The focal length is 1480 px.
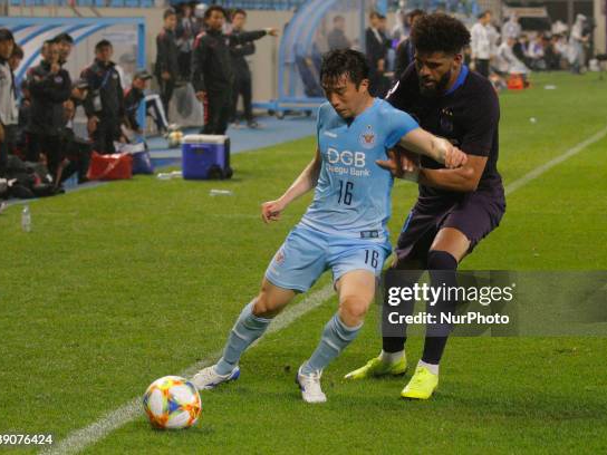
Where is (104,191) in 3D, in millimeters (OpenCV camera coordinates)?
(-2405, -438, 17861)

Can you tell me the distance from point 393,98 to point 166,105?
20.1 meters

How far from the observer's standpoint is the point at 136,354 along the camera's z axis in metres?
8.45

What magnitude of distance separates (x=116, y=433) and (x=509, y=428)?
1779 millimetres

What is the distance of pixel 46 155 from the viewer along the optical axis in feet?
60.0

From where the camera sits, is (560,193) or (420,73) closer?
(420,73)

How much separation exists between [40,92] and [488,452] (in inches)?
500

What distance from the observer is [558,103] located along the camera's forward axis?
36.2 m

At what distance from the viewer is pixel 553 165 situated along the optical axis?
67.5 ft

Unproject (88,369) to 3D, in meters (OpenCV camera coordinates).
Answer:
(-1.17, 0.77, 8.03)

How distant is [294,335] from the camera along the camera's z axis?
906 centimetres

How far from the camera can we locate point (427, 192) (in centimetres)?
782

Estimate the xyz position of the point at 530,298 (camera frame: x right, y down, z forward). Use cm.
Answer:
(158, 49, 1026)

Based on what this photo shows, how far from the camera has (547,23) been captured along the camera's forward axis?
70.6 m

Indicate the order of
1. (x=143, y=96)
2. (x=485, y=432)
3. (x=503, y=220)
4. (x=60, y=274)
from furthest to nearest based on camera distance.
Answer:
1. (x=143, y=96)
2. (x=503, y=220)
3. (x=60, y=274)
4. (x=485, y=432)

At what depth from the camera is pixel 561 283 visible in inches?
429

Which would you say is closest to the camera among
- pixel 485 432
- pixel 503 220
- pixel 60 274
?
pixel 485 432

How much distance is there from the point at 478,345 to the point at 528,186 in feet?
30.6

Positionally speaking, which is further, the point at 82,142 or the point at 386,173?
the point at 82,142

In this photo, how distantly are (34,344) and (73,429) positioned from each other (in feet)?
7.16

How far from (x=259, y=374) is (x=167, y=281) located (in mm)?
3329

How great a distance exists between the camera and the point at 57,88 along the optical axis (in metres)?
18.1

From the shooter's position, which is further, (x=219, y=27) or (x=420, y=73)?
(x=219, y=27)
